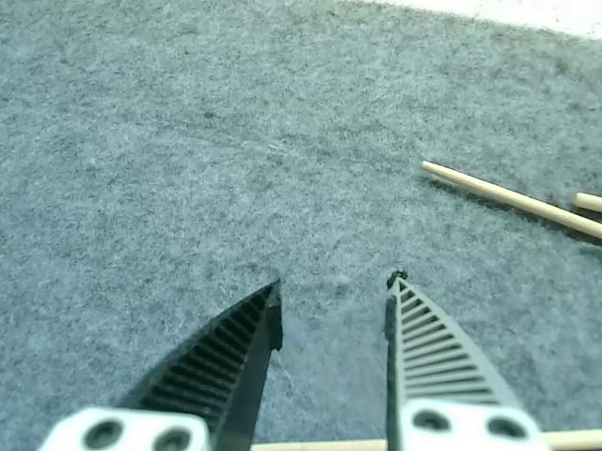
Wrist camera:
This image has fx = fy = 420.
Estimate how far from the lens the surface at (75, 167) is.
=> Approx. 21.1cm.
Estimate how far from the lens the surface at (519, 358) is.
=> Approx. 15.5cm.
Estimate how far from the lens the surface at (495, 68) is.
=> Approx. 21.2cm.
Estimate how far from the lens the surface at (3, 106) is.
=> Approx. 23.3cm.
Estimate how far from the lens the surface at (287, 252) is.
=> Approx. 18.1cm.
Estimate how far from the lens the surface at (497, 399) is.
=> Approx. 7.6cm.
